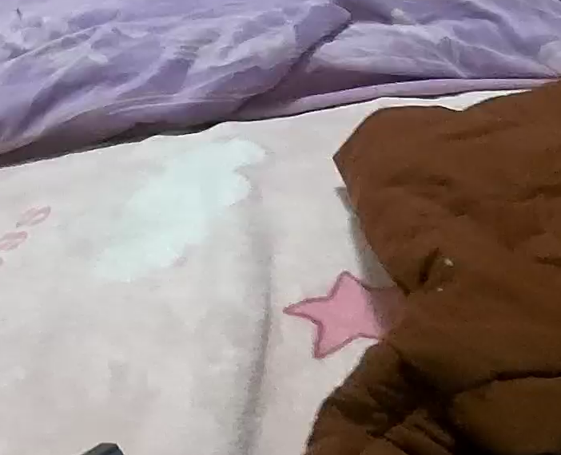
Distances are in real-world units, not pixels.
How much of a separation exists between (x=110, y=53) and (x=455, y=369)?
1.413 feet

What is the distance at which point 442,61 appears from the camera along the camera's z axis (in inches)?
17.90

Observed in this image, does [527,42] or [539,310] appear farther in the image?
[527,42]

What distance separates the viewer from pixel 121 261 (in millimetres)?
300

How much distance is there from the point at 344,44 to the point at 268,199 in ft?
0.66

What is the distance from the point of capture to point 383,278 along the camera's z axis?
256mm

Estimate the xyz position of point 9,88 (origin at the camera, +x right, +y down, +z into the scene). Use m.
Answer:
(-0.234, -0.126, 0.473)

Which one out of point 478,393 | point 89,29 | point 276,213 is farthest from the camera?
point 89,29

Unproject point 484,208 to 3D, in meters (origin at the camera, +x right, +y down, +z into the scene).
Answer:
(0.069, -0.007, 0.196)

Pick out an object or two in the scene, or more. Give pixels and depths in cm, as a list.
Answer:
- pink blanket (22,327): 26.3 cm
- pink star (338,323): 23.6 cm
- crumpled purple quilt (158,48): 48.6 cm

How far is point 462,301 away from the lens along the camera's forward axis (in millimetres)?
155

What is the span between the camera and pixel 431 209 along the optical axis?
0.20 metres

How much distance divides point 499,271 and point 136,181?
272 mm

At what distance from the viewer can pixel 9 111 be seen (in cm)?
46.0

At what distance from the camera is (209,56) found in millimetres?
468

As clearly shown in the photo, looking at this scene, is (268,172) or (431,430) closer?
(431,430)

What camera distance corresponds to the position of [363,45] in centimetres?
46.3

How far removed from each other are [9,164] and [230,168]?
226mm
